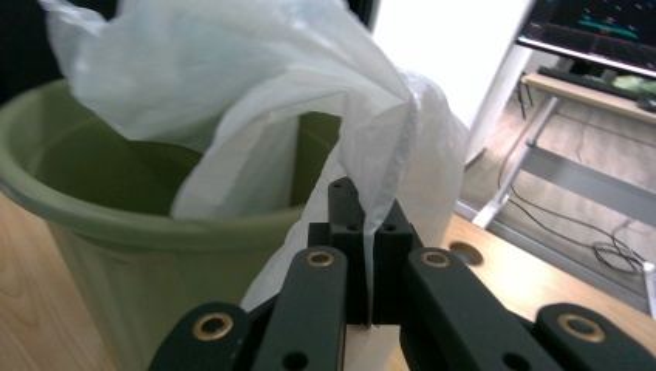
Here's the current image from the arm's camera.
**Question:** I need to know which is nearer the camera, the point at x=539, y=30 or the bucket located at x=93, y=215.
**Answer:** the bucket located at x=93, y=215

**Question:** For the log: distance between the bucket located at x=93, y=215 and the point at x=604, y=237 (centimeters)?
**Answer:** roughly 236.5 cm

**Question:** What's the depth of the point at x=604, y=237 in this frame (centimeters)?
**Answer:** roughly 183.6 cm

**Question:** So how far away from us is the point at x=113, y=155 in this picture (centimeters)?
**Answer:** roughly 26.3 cm

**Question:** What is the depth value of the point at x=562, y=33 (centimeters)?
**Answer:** roughly 142.5 cm

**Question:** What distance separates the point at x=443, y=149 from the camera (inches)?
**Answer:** roughly 4.7 in

